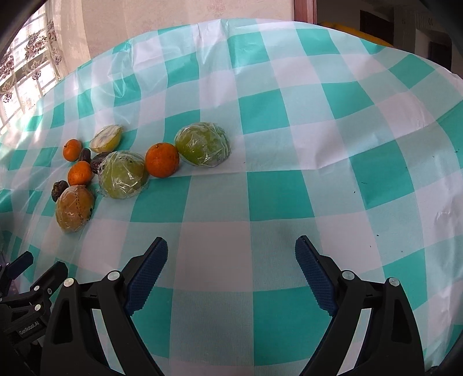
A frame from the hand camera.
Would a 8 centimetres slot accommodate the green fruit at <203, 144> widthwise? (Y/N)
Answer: Y
